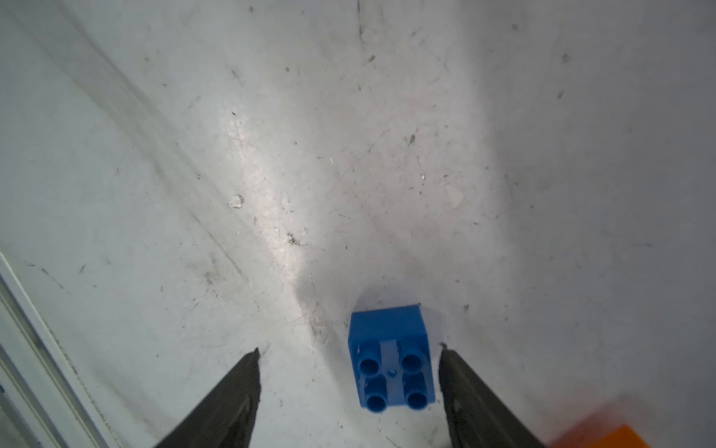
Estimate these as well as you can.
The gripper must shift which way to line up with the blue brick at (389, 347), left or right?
right

